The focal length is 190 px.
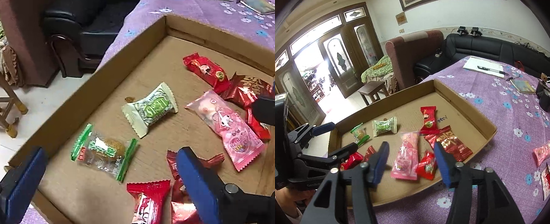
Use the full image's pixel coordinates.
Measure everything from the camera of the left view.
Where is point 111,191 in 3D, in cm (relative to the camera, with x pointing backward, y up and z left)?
(-15.4, -6.9, 2.1)

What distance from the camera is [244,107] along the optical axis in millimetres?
195

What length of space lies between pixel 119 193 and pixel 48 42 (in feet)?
4.366

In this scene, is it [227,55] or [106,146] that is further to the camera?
[227,55]

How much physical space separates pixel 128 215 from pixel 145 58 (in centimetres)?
20.1

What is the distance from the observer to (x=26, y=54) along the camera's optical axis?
1.082m

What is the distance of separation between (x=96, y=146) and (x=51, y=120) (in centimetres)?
4.8

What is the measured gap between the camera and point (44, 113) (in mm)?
1214

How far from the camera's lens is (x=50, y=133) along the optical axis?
162 millimetres

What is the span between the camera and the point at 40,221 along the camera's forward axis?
13.6cm

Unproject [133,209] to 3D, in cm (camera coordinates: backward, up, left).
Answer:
(-14.5, -8.1, 0.1)

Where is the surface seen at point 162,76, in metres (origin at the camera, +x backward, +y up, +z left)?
(-0.238, 0.044, -0.032)

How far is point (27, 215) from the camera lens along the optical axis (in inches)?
5.52

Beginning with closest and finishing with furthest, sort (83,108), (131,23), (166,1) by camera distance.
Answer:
1. (83,108)
2. (131,23)
3. (166,1)

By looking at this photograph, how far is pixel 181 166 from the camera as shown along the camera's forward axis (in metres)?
0.110

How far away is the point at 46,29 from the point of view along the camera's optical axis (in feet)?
3.637

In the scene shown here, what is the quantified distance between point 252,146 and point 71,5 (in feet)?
4.175

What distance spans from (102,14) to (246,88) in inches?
49.27

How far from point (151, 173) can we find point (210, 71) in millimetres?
136

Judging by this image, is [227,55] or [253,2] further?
[253,2]

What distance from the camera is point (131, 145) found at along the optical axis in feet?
0.546

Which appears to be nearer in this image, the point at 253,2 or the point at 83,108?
the point at 83,108

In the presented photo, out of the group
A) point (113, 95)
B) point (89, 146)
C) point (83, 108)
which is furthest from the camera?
point (113, 95)
